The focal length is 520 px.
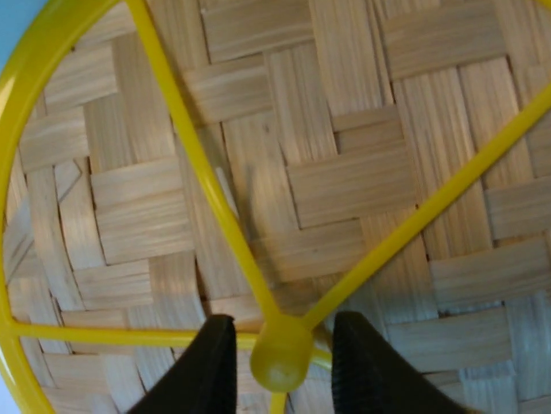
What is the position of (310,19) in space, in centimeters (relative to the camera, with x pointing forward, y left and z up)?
(12.9, -0.8, 4.6)

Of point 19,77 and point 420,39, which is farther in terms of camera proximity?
point 19,77

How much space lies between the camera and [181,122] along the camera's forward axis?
135 mm

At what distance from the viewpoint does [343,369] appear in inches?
4.00

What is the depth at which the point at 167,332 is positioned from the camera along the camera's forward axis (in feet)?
0.480

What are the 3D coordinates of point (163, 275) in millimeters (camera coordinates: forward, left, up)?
(143, 31, -19)

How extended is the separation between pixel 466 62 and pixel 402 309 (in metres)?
0.061

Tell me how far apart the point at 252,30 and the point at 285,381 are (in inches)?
3.40

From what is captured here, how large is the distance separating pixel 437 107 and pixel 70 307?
12.1cm

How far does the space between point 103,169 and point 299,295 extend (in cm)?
6.6

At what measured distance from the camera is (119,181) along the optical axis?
5.73 inches

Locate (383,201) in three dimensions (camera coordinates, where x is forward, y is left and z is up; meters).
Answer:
(0.128, -0.026, 0.001)

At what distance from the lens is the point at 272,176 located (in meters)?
0.133

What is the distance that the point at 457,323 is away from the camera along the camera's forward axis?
0.130 m

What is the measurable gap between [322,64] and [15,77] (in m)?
0.092

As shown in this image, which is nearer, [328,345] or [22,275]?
[328,345]

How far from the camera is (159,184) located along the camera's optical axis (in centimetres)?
14.1

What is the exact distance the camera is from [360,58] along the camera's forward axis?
12.8cm

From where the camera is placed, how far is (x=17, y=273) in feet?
0.551

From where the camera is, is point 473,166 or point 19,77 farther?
point 19,77

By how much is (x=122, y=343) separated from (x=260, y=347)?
2.05 inches
